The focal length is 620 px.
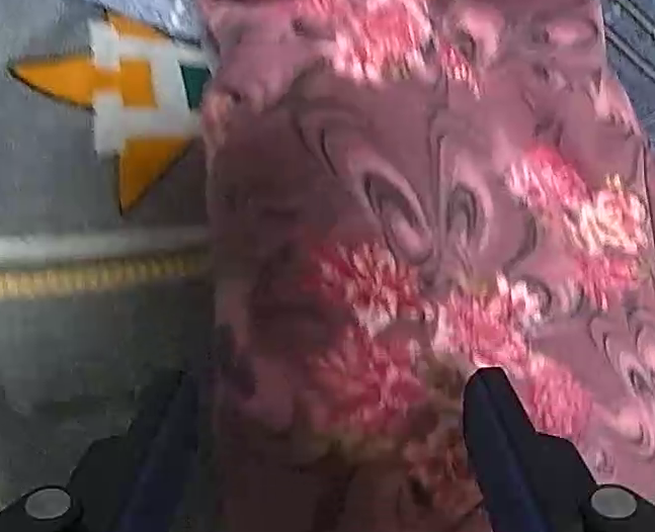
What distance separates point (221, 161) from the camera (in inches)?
5.53

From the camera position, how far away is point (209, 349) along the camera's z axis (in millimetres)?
175

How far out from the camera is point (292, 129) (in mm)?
133

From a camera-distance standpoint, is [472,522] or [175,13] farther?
[175,13]

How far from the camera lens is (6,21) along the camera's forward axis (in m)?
0.177

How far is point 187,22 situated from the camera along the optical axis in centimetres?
20.9

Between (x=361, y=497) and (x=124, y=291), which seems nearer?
(x=361, y=497)

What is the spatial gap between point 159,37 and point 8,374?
0.423ft

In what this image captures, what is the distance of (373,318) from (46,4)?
0.160 metres

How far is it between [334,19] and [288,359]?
8.4cm

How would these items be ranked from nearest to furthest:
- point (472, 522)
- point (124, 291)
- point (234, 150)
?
point (472, 522), point (234, 150), point (124, 291)

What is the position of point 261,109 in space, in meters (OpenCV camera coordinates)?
(-0.015, -0.035, 0.138)

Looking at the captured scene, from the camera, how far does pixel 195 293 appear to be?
17.9 centimetres

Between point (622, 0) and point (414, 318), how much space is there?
0.188 meters

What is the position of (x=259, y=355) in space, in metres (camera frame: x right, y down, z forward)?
(-0.014, 0.018, 0.124)

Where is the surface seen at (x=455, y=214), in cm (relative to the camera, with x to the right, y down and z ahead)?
(2.9, -1.1, 13.7)

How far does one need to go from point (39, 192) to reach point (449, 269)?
11.4cm

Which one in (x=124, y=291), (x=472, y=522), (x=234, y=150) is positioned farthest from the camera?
(x=124, y=291)

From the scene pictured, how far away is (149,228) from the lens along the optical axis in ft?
0.582

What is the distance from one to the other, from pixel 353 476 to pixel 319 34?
0.101 m

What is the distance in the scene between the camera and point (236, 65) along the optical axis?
0.478 ft

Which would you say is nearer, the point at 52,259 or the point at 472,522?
the point at 472,522

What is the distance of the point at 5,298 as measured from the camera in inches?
5.81
